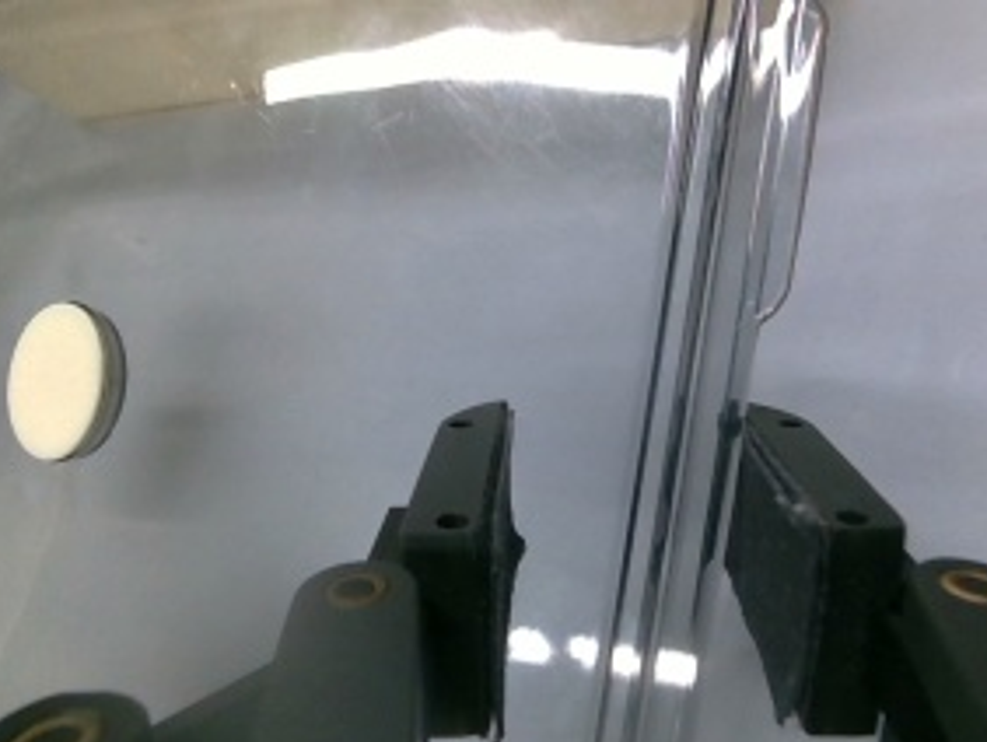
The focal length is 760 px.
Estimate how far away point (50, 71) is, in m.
0.25
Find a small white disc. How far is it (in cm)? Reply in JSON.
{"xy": [64, 376], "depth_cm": 16.4}
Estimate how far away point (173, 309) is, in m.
0.22
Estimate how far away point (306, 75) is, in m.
0.21
